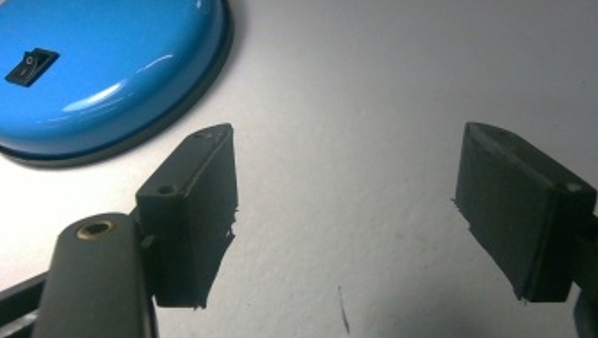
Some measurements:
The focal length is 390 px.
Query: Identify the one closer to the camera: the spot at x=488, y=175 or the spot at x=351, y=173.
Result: The spot at x=488, y=175.
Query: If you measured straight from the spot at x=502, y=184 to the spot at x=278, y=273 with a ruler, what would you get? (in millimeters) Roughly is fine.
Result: 82 mm.
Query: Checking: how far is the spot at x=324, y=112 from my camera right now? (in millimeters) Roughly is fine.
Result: 166 mm.
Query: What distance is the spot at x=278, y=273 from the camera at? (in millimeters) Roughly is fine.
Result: 135 mm.
